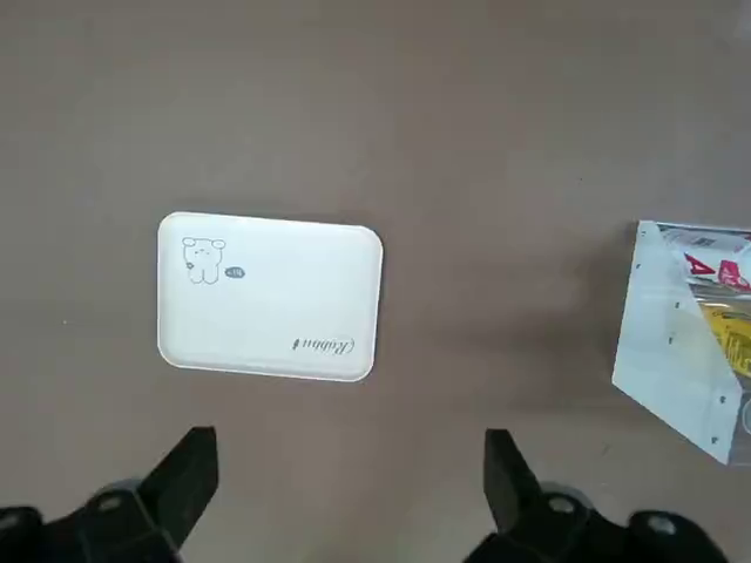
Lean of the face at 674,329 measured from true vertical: 1°
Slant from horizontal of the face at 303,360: 0°
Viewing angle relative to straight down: 9°
